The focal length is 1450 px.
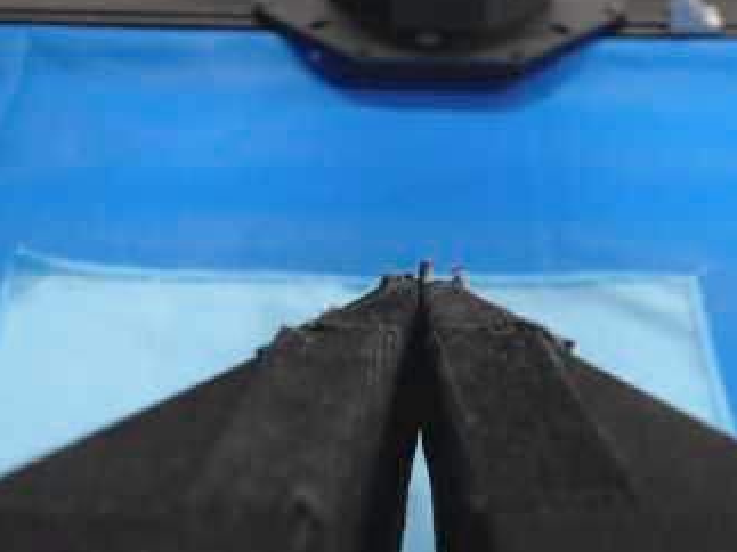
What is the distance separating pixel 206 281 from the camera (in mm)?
608

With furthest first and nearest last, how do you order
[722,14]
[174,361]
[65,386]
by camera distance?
[722,14], [174,361], [65,386]

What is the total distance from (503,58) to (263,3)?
0.139m

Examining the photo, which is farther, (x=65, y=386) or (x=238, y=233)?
(x=238, y=233)

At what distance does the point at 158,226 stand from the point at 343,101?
13.5 cm

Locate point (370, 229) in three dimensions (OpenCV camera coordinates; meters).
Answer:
(0.001, -0.020, 0.634)

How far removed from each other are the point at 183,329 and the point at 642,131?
256 millimetres

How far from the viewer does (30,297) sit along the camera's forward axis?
23.22 inches

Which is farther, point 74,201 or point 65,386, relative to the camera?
point 74,201

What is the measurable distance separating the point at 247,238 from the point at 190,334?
0.205ft

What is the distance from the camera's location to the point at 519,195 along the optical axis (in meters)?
0.654

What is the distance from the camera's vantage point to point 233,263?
61.4 centimetres

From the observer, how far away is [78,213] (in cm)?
64.1

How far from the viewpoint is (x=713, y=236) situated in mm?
629

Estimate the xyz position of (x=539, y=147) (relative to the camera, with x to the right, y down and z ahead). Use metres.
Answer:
(0.081, -0.061, 0.689)

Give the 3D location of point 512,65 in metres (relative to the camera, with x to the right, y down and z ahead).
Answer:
(0.072, -0.106, 0.726)

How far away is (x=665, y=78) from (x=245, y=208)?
242 millimetres

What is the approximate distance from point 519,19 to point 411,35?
5.8 cm

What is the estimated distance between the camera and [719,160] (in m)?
0.680

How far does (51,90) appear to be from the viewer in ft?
2.396

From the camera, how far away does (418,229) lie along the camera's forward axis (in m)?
0.632

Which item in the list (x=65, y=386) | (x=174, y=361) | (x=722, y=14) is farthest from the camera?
(x=722, y=14)
